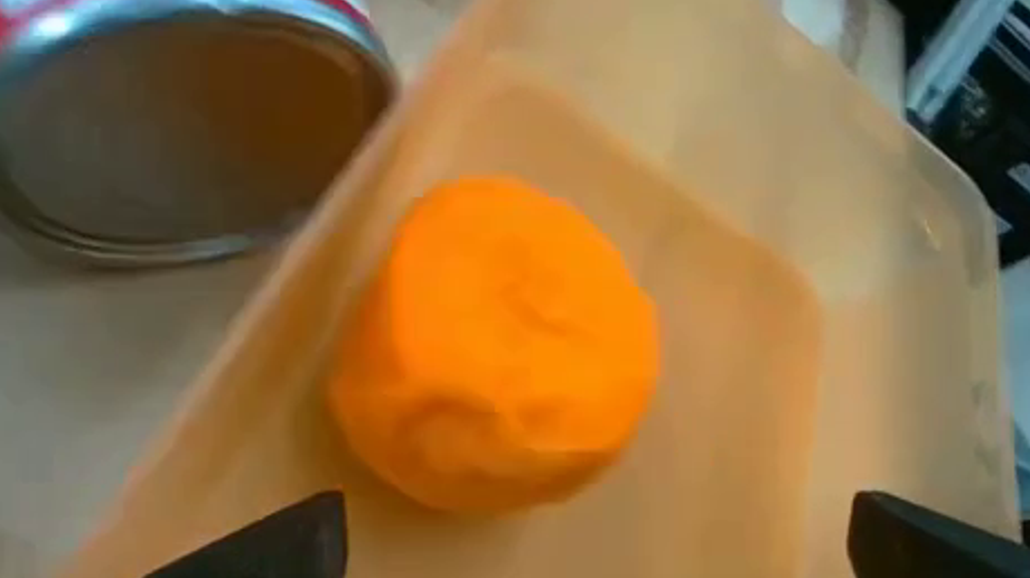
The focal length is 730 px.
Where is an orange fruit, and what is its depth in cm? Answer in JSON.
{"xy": [495, 348], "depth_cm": 14.3}
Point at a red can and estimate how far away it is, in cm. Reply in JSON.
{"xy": [151, 84], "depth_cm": 12.0}
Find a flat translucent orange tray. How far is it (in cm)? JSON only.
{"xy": [755, 541], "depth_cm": 23.1}
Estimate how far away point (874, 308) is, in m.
0.291
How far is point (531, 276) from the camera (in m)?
0.154
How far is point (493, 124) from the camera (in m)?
0.249
